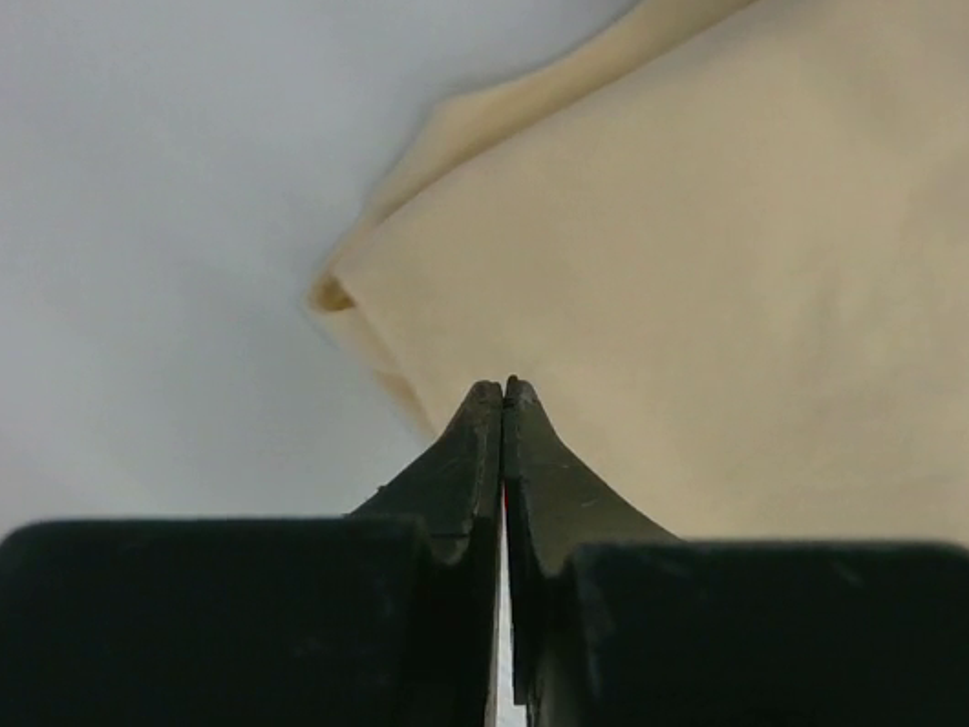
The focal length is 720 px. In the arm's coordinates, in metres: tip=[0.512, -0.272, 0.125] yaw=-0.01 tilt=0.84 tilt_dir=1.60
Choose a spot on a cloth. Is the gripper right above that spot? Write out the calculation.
Cloth: pixel (765, 232)
Going straight down, the gripper lands at: (520, 356)
Offset right in the image ≈ 0.078 m
Offset up in the image ≈ 0.040 m
Image right, in the arm's axes = (cos(yaw), sin(yaw)) = (cos(-0.01), sin(-0.01)) = (1.000, -0.010)
Image up, in the arm's axes = (-sin(yaw), cos(yaw)) = (0.010, 1.000)
Move = offset right × image right + offset up × image up = 0.078 × (1.000, -0.010) + 0.040 × (0.010, 1.000) = (0.078, 0.039) m
Goal = tip + move = (0.512, -0.272) + (0.078, 0.039) = (0.590, -0.233) m
Length of the move = √(0.078² + 0.039²) = 0.087 m
Lined up (within 0.02 m)? 0.087 ≥ 0.02, so no
